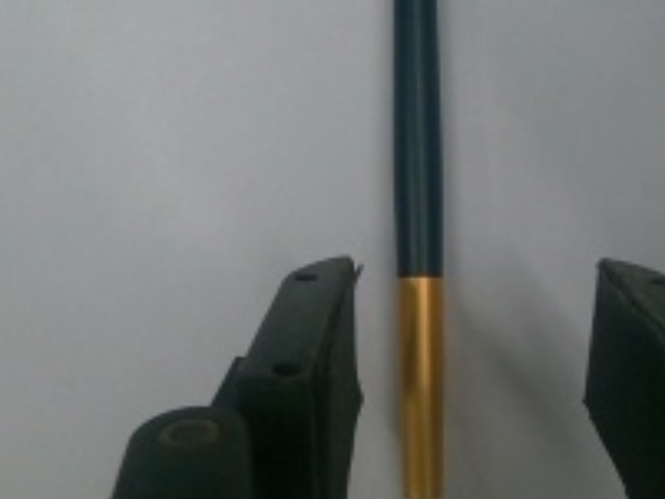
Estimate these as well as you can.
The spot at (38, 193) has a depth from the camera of 133 mm.
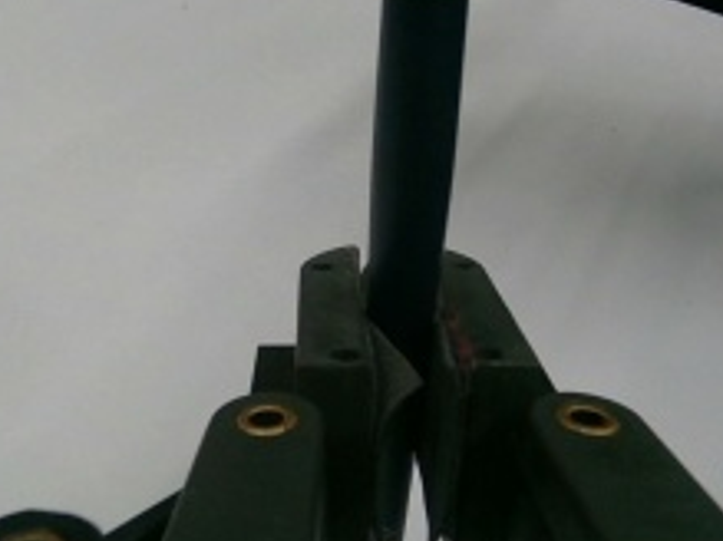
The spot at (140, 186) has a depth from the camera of 275 mm.
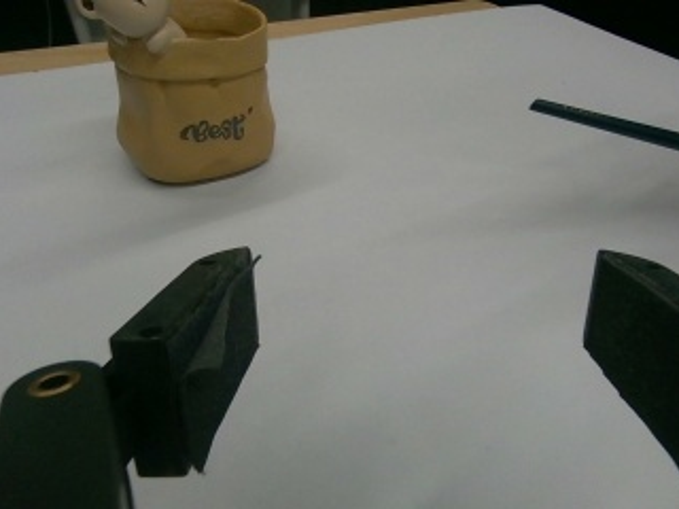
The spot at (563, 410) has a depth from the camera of 171 mm.
